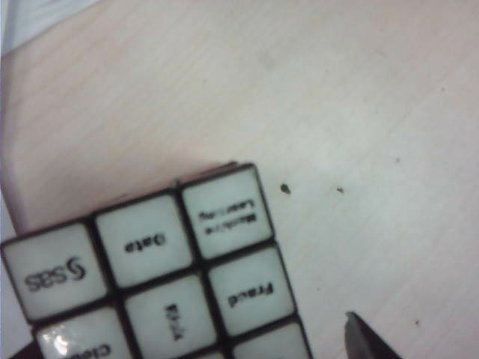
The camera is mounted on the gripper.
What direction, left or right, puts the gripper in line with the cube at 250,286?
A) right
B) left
A
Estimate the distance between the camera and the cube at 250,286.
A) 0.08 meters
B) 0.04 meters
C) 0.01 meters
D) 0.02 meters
A
